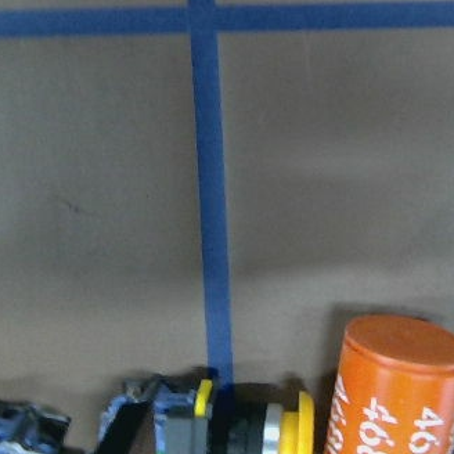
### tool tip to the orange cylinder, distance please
~2.4 inches

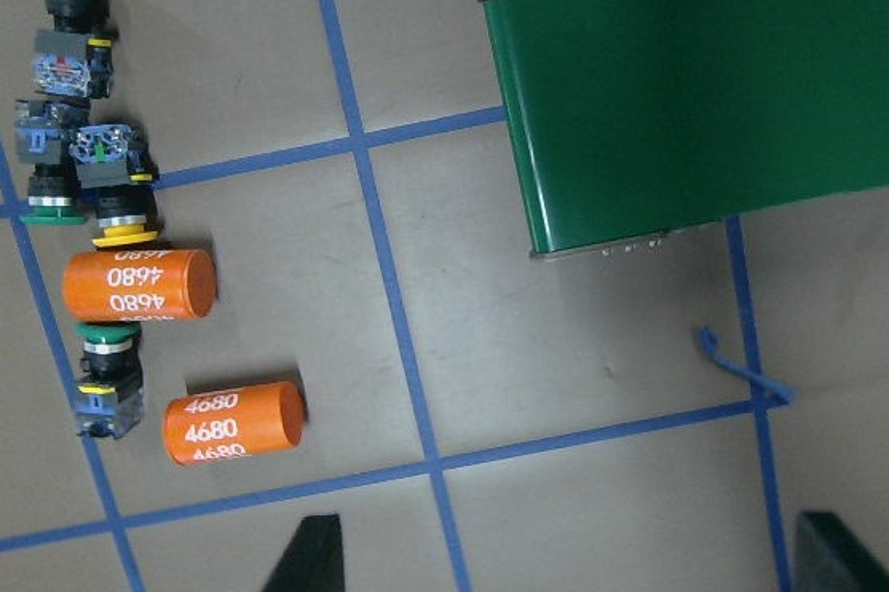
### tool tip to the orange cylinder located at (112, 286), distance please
~16.0 inches

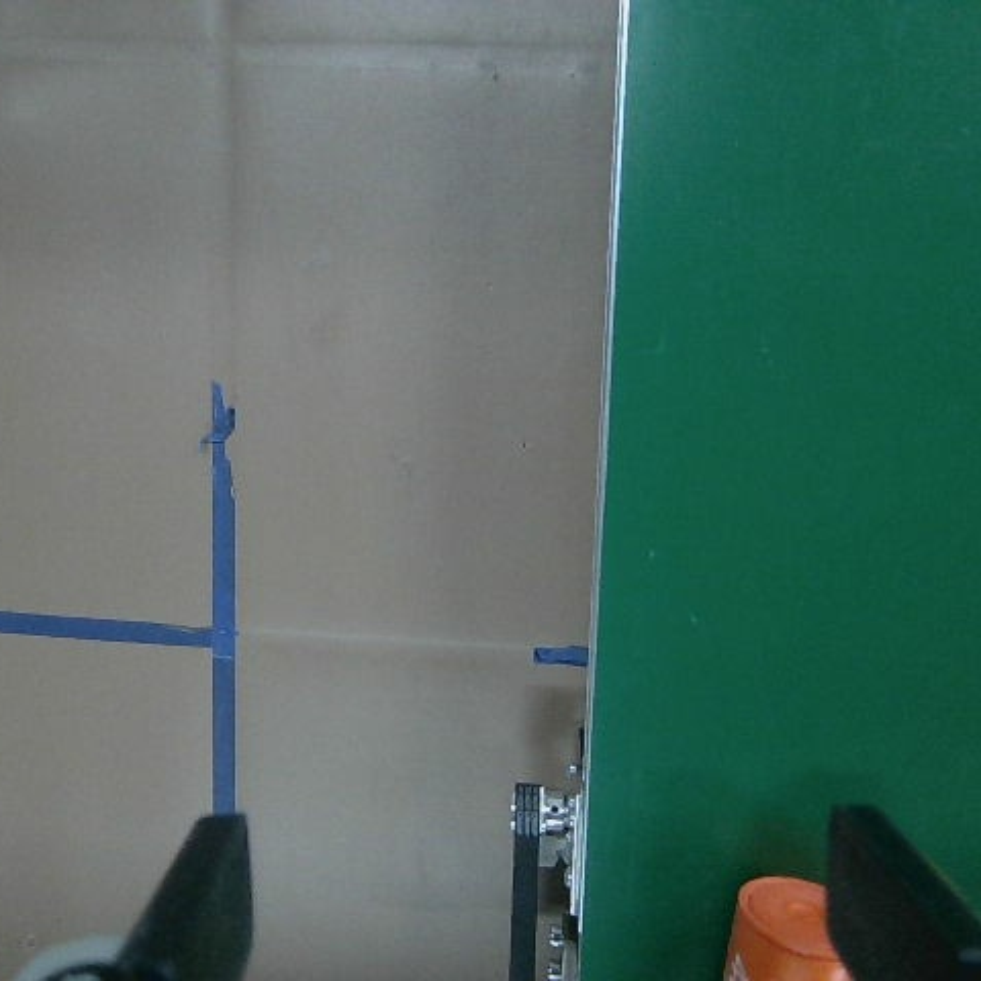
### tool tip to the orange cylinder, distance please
~8.4 inches

